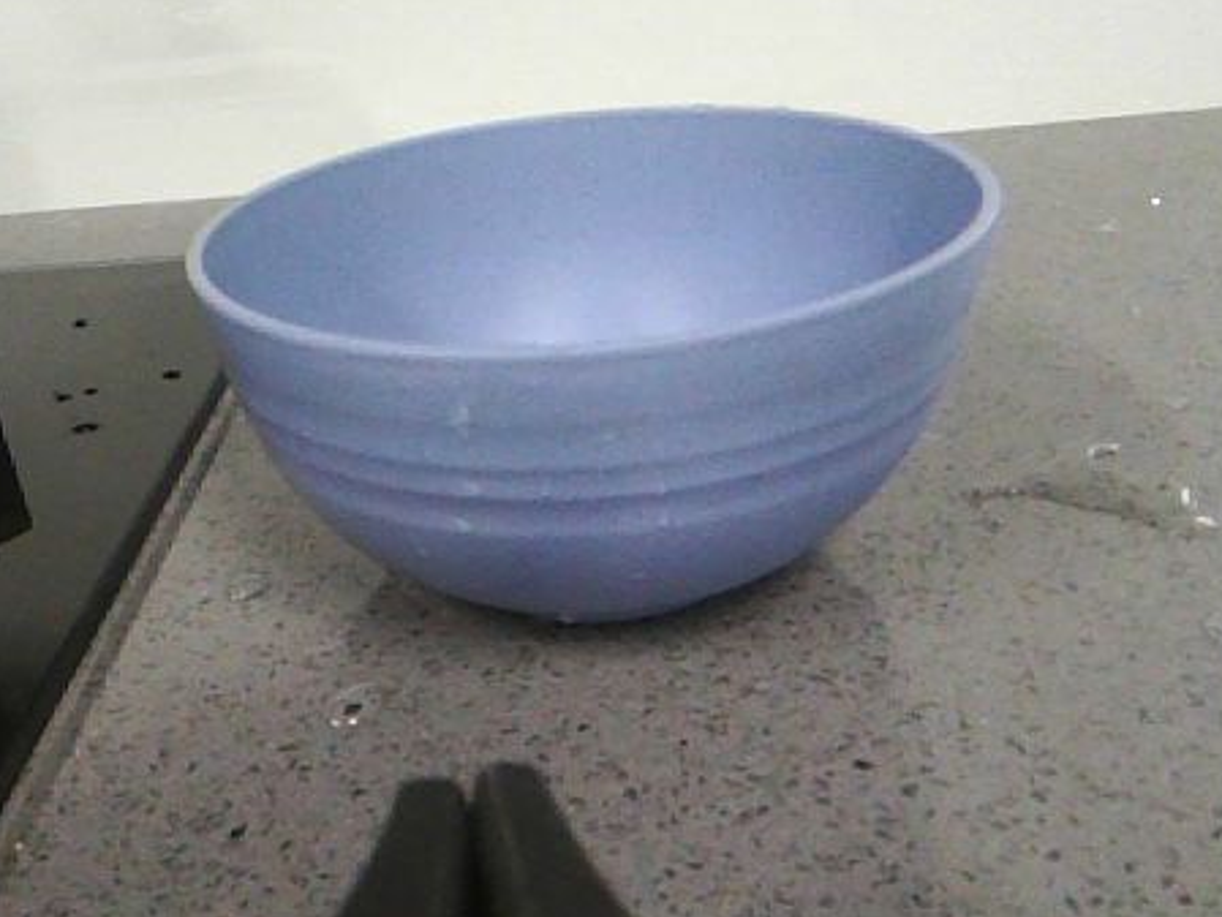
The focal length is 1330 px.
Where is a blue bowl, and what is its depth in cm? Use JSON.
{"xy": [589, 357], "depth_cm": 19.0}
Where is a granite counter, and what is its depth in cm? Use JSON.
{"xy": [1016, 755], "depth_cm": 21.7}
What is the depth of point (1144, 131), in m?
0.517
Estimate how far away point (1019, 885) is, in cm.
19.3
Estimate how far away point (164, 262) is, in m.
0.471
